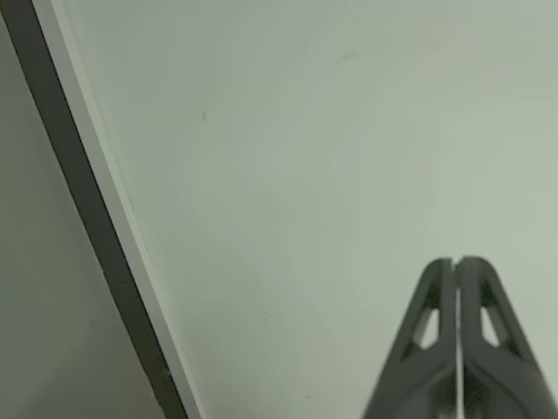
Input: Find the depth of the spot at pixel (547, 233).
Output: Its depth is about 662 mm.
Input: Measure the straight-line distance from the spot at pixel (186, 140) to the spot at pixel (161, 249).
Output: Roughly 183 mm.
Input: distance from camera to the spot at pixel (135, 369)?
Output: Maybe 967 mm.
Input: In terms of distance from the camera, does the spot at pixel (161, 249) exceed the spot at pixel (420, 217)?
Output: Yes.
Input: what's the real distance the spot at pixel (135, 369) to the spot at pixel (420, 217)
Output: About 539 mm apart.
